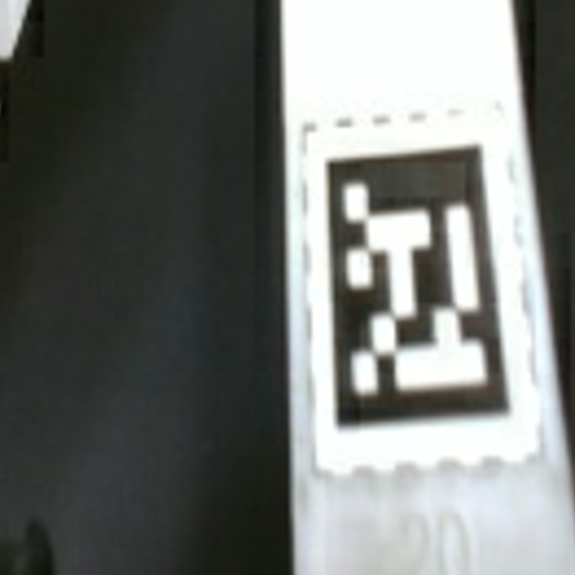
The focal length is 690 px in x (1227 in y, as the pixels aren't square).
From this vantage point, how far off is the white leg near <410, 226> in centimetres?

The depth is 8.3 centimeters.

